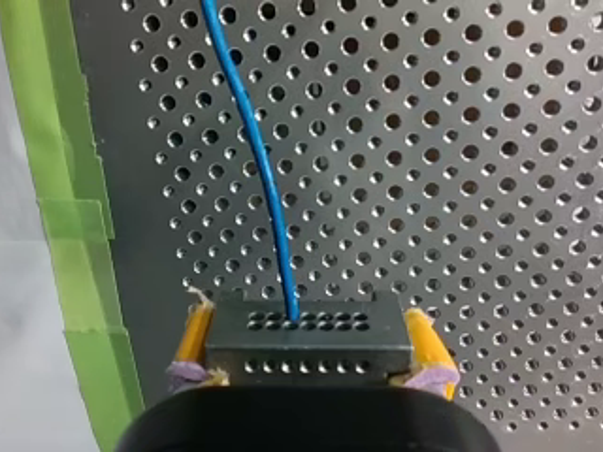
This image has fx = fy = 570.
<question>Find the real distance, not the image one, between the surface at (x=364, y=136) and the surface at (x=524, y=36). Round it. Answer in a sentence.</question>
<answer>My estimate is 0.09m.</answer>
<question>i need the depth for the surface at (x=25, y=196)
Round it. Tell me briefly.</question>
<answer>Close to 0.34m.</answer>
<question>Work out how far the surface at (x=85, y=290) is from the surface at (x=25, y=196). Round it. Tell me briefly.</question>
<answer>About 0.07m.</answer>
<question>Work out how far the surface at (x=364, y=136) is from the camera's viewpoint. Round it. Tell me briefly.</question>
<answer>Roughly 0.31m.</answer>
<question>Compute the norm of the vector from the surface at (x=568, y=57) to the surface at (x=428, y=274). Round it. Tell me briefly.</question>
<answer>0.14m or so.</answer>
